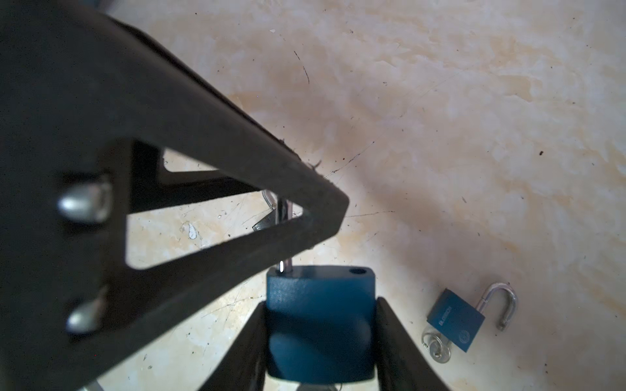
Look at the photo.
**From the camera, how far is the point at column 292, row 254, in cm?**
7.1

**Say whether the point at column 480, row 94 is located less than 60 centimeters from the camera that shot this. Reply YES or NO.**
YES

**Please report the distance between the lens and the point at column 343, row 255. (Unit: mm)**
222

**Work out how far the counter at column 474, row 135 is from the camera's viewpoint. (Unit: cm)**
23.7

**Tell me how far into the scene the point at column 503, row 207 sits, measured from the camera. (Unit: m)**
0.222

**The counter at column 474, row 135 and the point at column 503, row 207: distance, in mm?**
75

